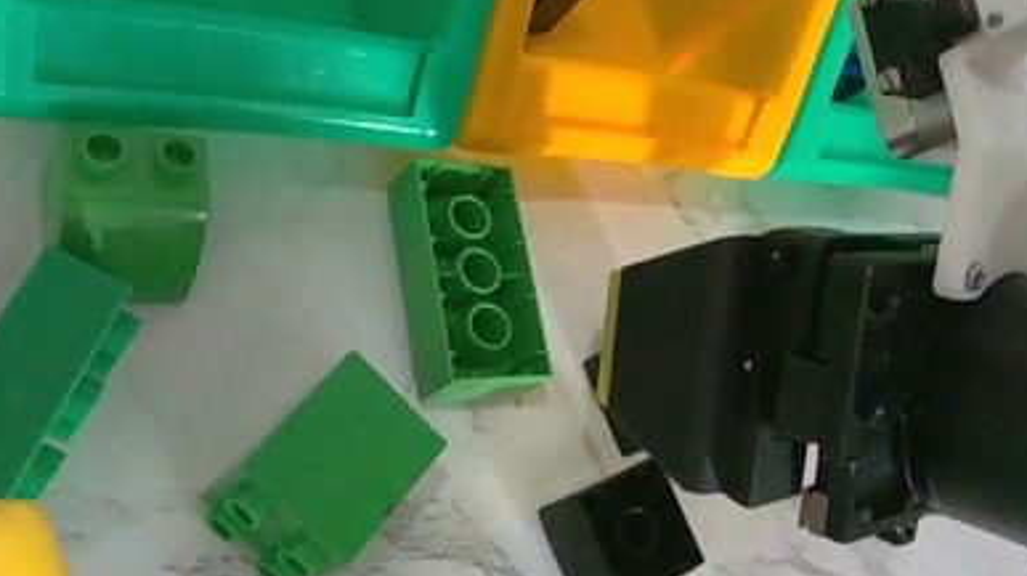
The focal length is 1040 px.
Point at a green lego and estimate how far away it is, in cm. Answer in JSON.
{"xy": [341, 463], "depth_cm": 22.8}
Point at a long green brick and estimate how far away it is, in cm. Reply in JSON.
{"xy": [33, 383], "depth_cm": 19.9}
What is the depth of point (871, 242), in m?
0.230
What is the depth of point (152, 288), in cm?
24.5
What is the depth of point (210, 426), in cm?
24.7
